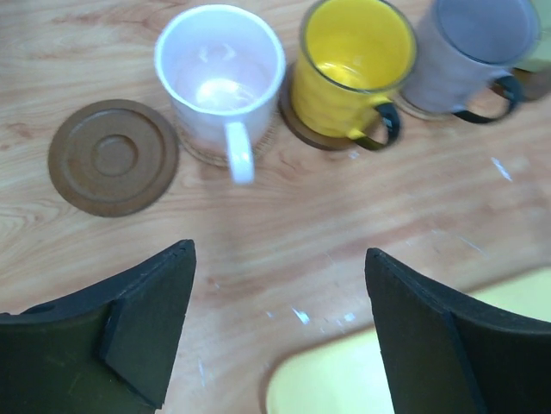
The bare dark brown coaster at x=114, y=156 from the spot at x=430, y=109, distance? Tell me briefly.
Roughly 0.302 m.
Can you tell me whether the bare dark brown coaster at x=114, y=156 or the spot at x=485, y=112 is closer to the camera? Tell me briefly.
I'd say the bare dark brown coaster at x=114, y=156.
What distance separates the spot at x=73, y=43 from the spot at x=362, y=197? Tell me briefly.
Best guess: 0.321 m.
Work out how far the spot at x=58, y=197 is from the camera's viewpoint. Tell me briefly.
The depth is 0.293 m.
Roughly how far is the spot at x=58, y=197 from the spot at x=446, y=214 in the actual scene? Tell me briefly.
Roughly 0.359 m in a straight line.
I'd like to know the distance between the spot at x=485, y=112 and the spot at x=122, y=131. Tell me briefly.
Around 0.368 m, point to point.
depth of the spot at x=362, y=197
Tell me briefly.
The spot at x=362, y=197 sits about 0.320 m away.
